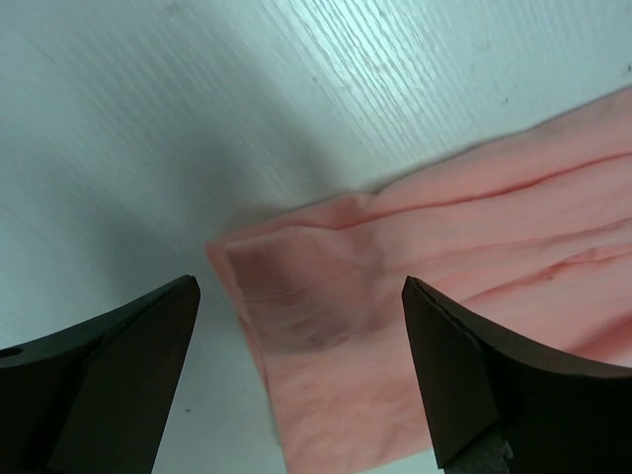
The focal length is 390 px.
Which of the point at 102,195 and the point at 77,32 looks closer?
the point at 77,32

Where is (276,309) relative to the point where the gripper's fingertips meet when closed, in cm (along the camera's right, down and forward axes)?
(-1.3, 1.7, 4.5)

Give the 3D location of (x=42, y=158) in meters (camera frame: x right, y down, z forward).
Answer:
(-0.112, -0.035, 0.157)

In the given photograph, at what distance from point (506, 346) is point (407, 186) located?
103 millimetres

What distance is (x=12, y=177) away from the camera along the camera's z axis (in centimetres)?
15.9

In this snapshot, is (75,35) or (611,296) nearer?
(75,35)

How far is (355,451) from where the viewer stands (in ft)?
0.811

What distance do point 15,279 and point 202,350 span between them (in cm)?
9.3

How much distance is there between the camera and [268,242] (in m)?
0.178

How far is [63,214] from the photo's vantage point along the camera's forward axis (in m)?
0.168

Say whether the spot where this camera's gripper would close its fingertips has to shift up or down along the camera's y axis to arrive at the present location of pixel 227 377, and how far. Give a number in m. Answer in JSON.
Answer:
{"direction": "down", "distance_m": 0.058}

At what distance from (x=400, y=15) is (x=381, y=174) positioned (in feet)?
0.204

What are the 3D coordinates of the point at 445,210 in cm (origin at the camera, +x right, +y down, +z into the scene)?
(6.0, -1.5, 18.0)

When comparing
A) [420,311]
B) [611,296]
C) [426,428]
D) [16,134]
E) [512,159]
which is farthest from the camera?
[426,428]

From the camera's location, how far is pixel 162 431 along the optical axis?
0.117 metres

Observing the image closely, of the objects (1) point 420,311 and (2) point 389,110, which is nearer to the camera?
(1) point 420,311

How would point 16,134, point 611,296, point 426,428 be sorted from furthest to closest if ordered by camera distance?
point 426,428
point 611,296
point 16,134

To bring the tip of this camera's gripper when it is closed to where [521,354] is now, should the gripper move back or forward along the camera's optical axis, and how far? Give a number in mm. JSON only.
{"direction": "back", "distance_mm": 73}

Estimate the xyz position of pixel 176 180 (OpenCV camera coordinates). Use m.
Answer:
(-0.060, -0.027, 0.165)

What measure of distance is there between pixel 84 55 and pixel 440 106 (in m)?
0.141

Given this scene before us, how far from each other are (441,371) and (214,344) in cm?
13.2

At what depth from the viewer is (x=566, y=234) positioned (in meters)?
0.191

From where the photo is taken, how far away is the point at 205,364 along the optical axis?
0.208m

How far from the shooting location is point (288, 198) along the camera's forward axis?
0.568ft

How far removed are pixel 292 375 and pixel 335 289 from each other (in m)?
0.061

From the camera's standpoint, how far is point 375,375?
0.727ft

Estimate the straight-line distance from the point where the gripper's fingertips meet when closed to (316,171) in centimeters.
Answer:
5.2
